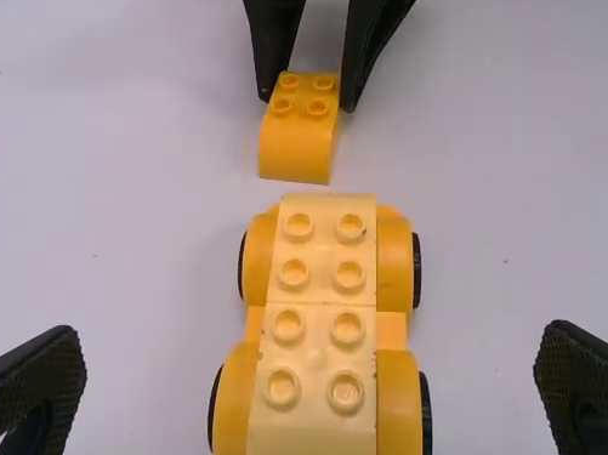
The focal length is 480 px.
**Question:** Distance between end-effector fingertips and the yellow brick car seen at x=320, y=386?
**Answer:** Around 3.2 cm.

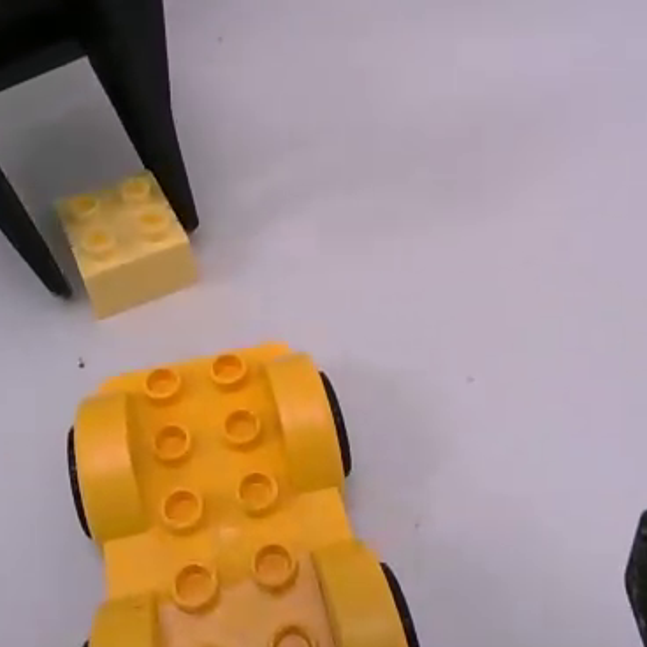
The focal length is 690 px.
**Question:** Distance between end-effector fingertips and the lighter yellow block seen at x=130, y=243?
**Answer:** Around 12.5 cm.

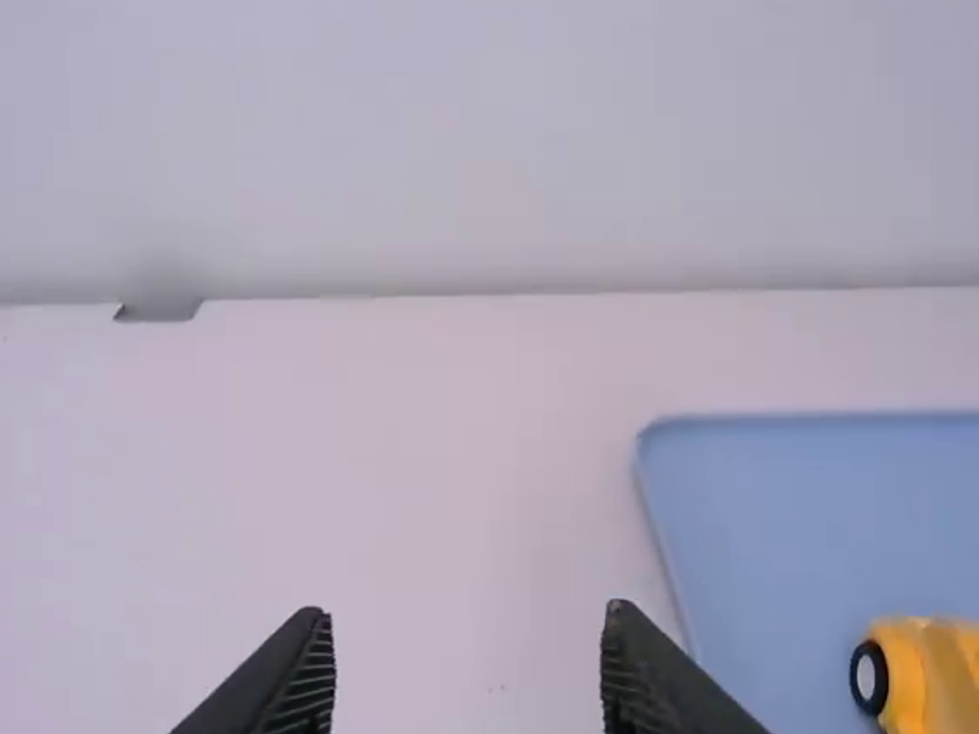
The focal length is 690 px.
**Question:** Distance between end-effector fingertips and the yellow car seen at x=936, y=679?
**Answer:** Around 25.2 cm.

